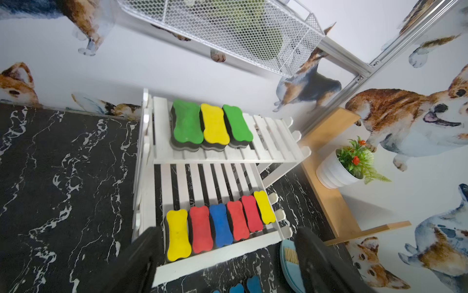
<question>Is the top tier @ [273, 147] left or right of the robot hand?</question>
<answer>Right</answer>
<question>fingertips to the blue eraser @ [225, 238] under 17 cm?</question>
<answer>No</answer>
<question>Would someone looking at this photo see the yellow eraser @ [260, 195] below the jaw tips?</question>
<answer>No</answer>
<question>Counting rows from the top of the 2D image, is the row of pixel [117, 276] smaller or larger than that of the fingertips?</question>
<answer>Larger</answer>
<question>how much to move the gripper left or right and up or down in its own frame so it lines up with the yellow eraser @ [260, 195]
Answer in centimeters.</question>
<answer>Right 7.5 cm / down 19.0 cm</answer>
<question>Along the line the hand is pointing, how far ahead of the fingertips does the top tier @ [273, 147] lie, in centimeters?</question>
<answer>20.3 cm</answer>
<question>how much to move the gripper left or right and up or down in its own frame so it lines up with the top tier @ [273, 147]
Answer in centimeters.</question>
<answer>Right 8.2 cm / down 5.4 cm</answer>
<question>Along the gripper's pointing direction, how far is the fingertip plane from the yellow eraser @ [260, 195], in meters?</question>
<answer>0.230 m</answer>
